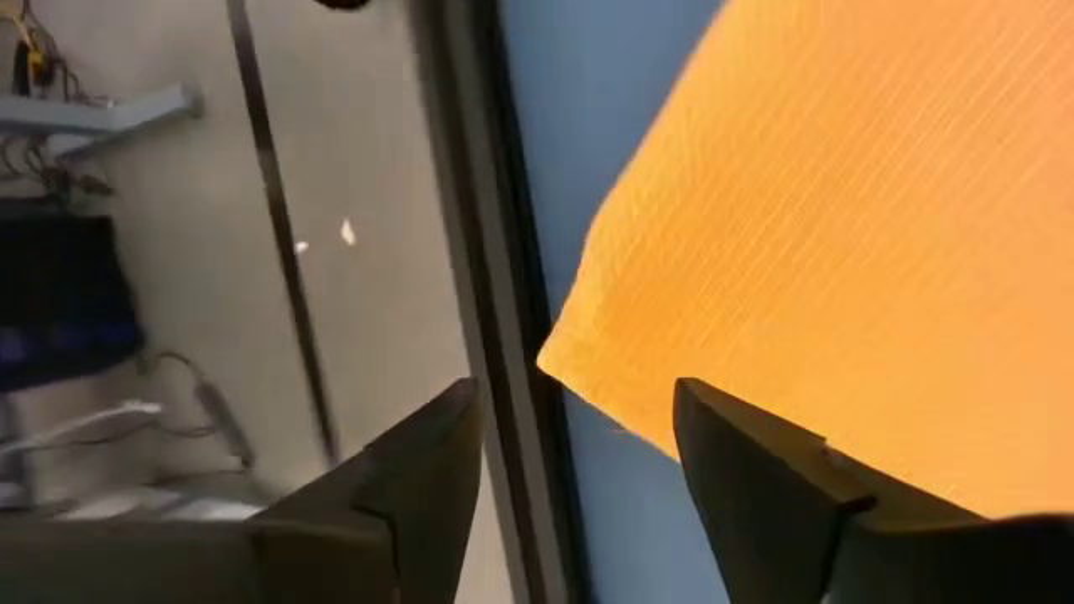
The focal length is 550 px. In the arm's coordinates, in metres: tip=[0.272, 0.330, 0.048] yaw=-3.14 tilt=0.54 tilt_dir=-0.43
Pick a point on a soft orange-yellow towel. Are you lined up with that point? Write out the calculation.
Soft orange-yellow towel: at (829, 259)
Going straight down, the gripper lands at: (652, 360)
Gap right in the picture ≈ 0.041 m
Gap up in the picture ≈ 0.028 m
Picture right, in the arm's axes = (cos(yaw), sin(yaw)) = (cos(-3.14), sin(-3.14)) = (-1.000, -0.002)
Picture up, in the arm's axes = (-sin(yaw), cos(yaw)) = (0.002, -1.000)
Move = gap right · picture right + gap up · picture up = 0.041 · (-1.000, -0.002) + 0.028 · (0.002, -1.000) = (-0.041, -0.028) m
Goal = tip + move = (0.272, 0.330) + (-0.041, -0.028) = (0.231, 0.302) m
Distance to move = √((-0.041)² + (-0.028)²) = 0.050 m
Lined up (within 0.02 m)? 0.050 ≥ 0.02, so no
